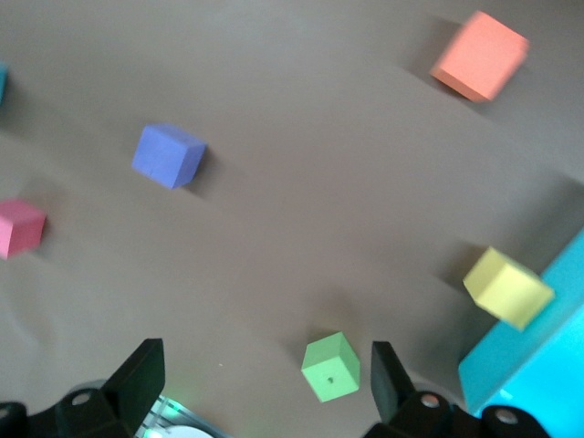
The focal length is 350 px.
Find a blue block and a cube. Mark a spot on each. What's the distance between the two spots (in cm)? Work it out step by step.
Blue block: pixel (169, 154), depth ~ 44.1 cm
Cube: pixel (21, 219), depth ~ 53.5 cm
Offset across the image ~ 27.3 cm
Depth offset = 53.5 - 44.1 = 9.4 cm
Total distance = sqrt(offset across the image**2 + depth offset**2) = sqrt(27.3**2 + 9.4**2) = 28.9 cm
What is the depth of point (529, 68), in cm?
39.6
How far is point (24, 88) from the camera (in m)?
0.519
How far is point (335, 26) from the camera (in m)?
0.420
